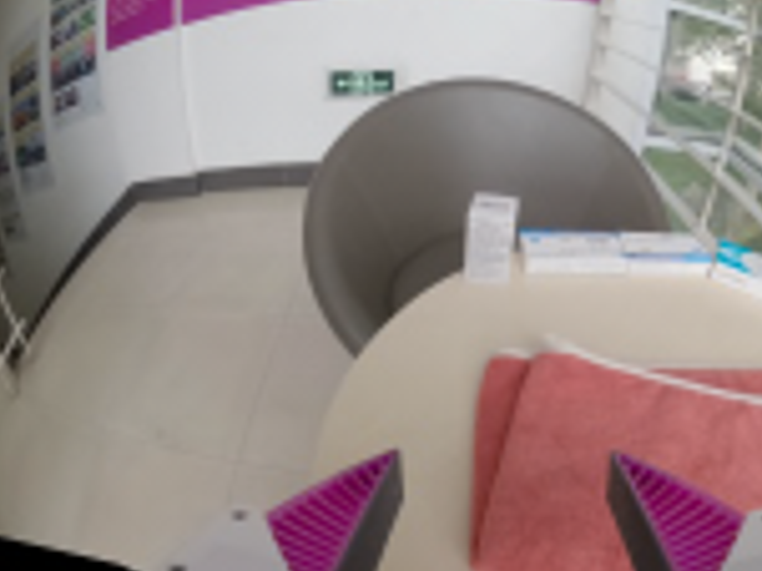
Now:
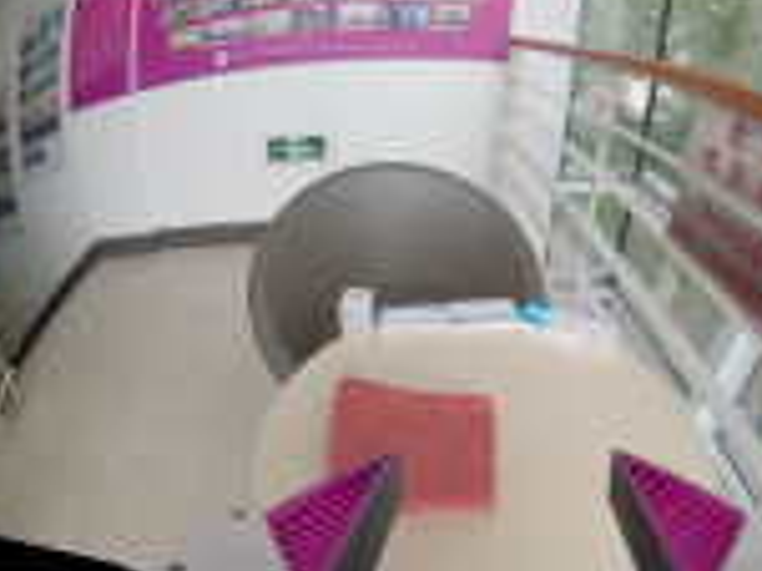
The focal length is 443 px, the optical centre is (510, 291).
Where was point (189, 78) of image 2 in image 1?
[242, 8]
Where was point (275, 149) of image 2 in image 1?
[337, 82]
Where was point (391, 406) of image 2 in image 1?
[583, 388]
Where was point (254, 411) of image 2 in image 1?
[302, 372]
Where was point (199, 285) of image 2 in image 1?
[245, 229]
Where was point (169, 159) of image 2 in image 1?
[216, 95]
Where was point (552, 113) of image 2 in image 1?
[645, 60]
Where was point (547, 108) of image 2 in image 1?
[640, 55]
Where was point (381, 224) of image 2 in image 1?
[475, 150]
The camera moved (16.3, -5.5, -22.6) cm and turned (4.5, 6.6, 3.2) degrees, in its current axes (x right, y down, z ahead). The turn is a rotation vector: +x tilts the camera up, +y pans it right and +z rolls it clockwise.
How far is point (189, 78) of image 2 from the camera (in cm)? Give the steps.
Same point in image 1: (242, 8)
Lens distortion: too large to triangulate
Depth by eye: about 172.1 cm
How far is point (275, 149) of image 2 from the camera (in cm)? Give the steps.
Same point in image 1: (337, 82)
Lens distortion: too large to triangulate
Depth by eye: about 213.1 cm
